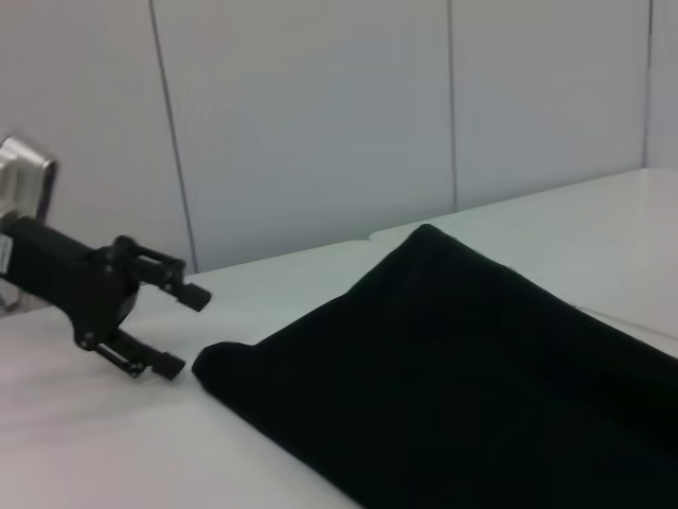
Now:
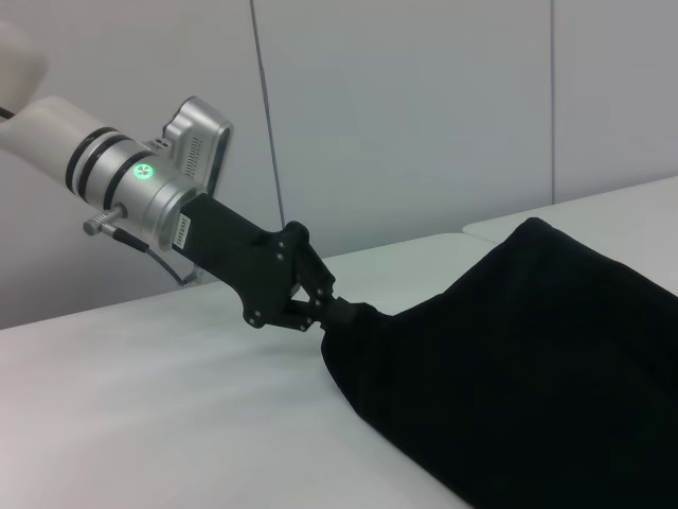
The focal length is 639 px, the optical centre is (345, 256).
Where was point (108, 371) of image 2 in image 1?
out of view
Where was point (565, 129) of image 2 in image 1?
[464, 139]
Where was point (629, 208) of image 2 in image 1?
[524, 213]
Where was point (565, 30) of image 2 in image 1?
[462, 44]
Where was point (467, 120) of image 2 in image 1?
[372, 129]
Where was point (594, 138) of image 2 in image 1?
[492, 147]
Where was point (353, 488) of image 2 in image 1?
[245, 493]
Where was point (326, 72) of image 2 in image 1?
[230, 80]
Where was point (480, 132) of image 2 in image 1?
[385, 141]
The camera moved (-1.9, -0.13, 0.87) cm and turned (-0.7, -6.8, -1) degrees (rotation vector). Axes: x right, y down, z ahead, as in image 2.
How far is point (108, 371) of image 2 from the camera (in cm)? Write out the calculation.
Same point in image 1: out of view, so can't triangulate
Depth ≈ 53.4 cm
